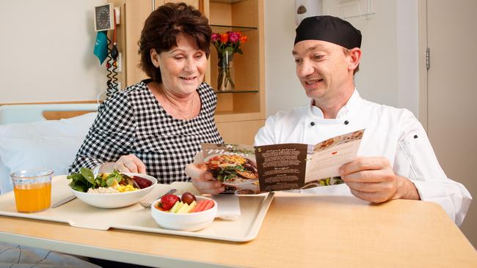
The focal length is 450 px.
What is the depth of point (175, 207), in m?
0.979
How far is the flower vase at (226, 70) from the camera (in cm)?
341.8
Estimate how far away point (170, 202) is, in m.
0.993
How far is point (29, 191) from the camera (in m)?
1.098
